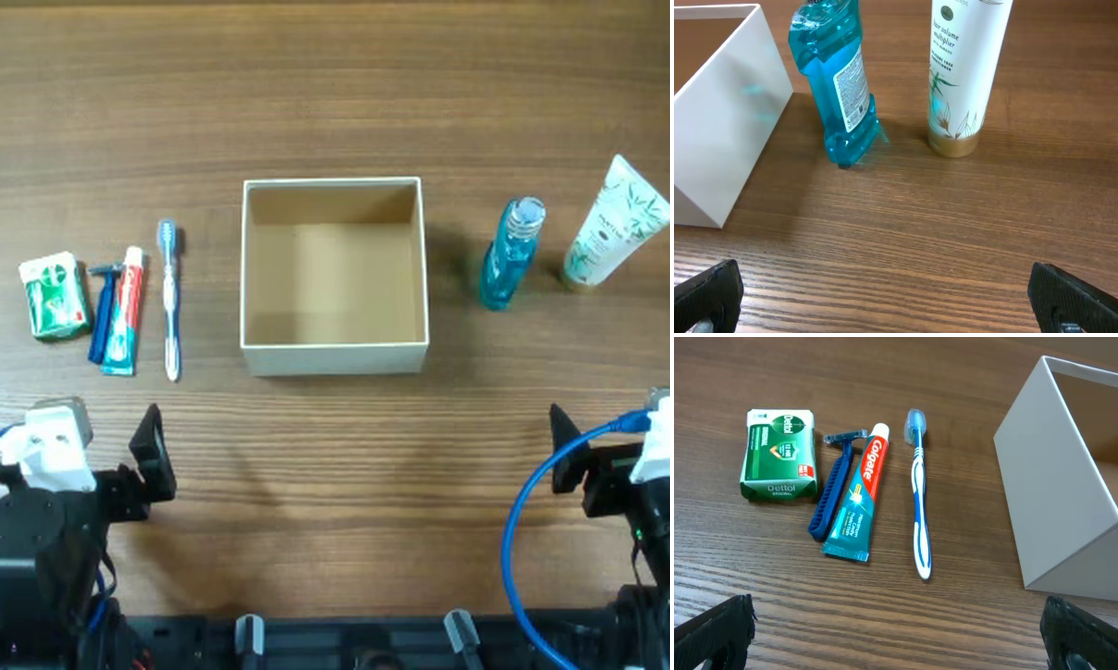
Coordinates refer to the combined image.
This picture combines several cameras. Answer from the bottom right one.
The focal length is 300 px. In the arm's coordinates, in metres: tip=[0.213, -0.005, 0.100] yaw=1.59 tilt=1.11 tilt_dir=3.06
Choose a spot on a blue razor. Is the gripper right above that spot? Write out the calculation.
Blue razor: pixel (831, 489)
Going straight down, the gripper lands at: (860, 669)
Error right in the image ≈ -0.036 m
Error up in the image ≈ 0.131 m
Image right, in the arm's axes = (cos(yaw), sin(yaw)) = (cos(1.59), sin(1.59)) = (-0.019, 1.000)
Image up, in the arm's axes = (-sin(yaw), cos(yaw)) = (-1.000, -0.019)
Move = error right × image right + error up × image up = -0.036 × (-0.019, 1.000) + 0.131 × (-1.000, -0.019) = (-0.130, -0.038) m
Goal = tip + move = (0.213, -0.005) + (-0.130, -0.038) = (0.083, -0.043) m
Length of the move = √((-0.130)² + (-0.038)²) = 0.135 m
Lined up (within 0.02 m)? 0.135 ≥ 0.02, so no
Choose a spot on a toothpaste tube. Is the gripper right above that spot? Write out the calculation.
Toothpaste tube: pixel (858, 494)
Going straight down, the gripper lands at: (860, 669)
Error right in the image ≈ -0.015 m
Error up in the image ≈ 0.125 m
Image right, in the arm's axes = (cos(yaw), sin(yaw)) = (cos(1.59), sin(1.59)) = (-0.019, 1.000)
Image up, in the arm's axes = (-sin(yaw), cos(yaw)) = (-1.000, -0.019)
Move = error right × image right + error up × image up = -0.015 × (-0.019, 1.000) + 0.125 × (-1.000, -0.019) = (-0.125, -0.017) m
Goal = tip + move = (0.213, -0.005) + (-0.125, -0.017) = (0.088, -0.022) m
Length of the move = √((-0.125)² + (-0.017)²) = 0.126 m
Lined up (within 0.02 m)? 0.126 ≥ 0.02, so no
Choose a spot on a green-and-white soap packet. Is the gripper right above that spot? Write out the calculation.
Green-and-white soap packet: pixel (778, 454)
Going straight down, the gripper lands at: (860, 669)
Error right in the image ≈ -0.081 m
Error up in the image ≈ 0.147 m
Image right, in the arm's axes = (cos(yaw), sin(yaw)) = (cos(1.59), sin(1.59)) = (-0.019, 1.000)
Image up, in the arm's axes = (-sin(yaw), cos(yaw)) = (-1.000, -0.019)
Move = error right × image right + error up × image up = -0.081 × (-0.019, 1.000) + 0.147 × (-1.000, -0.019) = (-0.145, -0.084) m
Goal = tip + move = (0.213, -0.005) + (-0.145, -0.084) = (0.068, -0.089) m
Length of the move = √((-0.145)² + (-0.084)²) = 0.168 m
Lined up (within 0.02 m)? 0.168 ≥ 0.02, so no
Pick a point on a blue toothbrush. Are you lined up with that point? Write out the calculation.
Blue toothbrush: pixel (919, 494)
Going straight down, the gripper lands at: (860, 669)
Error right in the image ≈ 0.039 m
Error up in the image ≈ 0.135 m
Image right, in the arm's axes = (cos(yaw), sin(yaw)) = (cos(1.59), sin(1.59)) = (-0.019, 1.000)
Image up, in the arm's axes = (-sin(yaw), cos(yaw)) = (-1.000, -0.019)
Move = error right × image right + error up × image up = 0.039 × (-0.019, 1.000) + 0.135 × (-1.000, -0.019) = (-0.136, 0.036) m
Goal = tip + move = (0.213, -0.005) + (-0.136, 0.036) = (0.077, 0.031) m
Length of the move = √((-0.136)² + 0.036²) = 0.141 m
Lined up (within 0.02 m)? 0.141 ≥ 0.02, so no
